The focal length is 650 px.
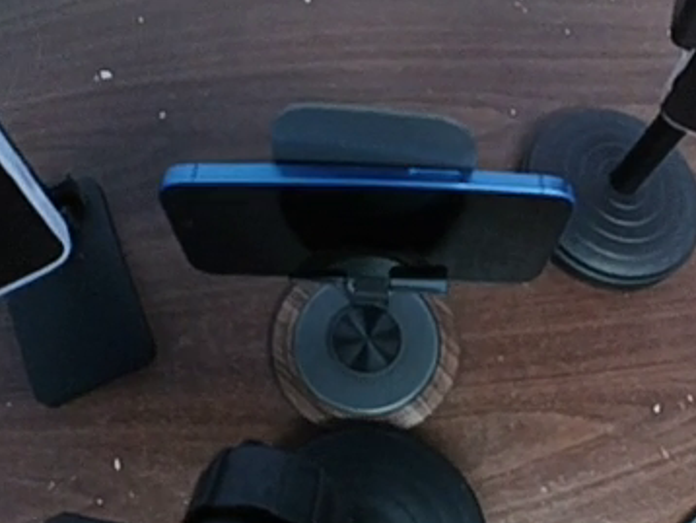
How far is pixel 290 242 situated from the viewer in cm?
24.8

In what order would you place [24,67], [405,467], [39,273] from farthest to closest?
[24,67] > [405,467] > [39,273]

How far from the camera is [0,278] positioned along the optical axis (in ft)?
0.809

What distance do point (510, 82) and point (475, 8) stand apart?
65 millimetres

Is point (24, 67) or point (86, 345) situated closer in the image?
point (86, 345)

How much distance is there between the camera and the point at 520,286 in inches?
13.35

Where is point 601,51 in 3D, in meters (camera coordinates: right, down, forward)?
(0.165, -0.143, 0.400)

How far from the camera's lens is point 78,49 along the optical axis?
0.400 m

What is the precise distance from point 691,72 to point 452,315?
0.177 m

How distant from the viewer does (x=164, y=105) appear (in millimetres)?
381

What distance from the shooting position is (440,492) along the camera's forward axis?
0.283 m

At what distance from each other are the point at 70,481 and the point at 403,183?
8.97 inches

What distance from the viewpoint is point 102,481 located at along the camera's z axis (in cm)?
30.2

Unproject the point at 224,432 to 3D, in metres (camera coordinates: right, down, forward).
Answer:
(-0.062, 0.083, 0.312)

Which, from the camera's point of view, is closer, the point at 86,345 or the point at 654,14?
the point at 86,345

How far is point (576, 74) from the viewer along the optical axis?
39.2 cm

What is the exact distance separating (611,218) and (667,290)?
2.16 inches

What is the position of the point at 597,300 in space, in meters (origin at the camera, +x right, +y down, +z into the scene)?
(0.135, 0.020, 0.336)

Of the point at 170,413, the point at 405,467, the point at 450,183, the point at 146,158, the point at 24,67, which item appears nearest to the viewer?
the point at 450,183

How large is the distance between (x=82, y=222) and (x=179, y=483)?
0.151 metres

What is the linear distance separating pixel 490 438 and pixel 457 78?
0.705 ft

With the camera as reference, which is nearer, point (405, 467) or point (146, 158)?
point (405, 467)

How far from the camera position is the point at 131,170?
365 millimetres
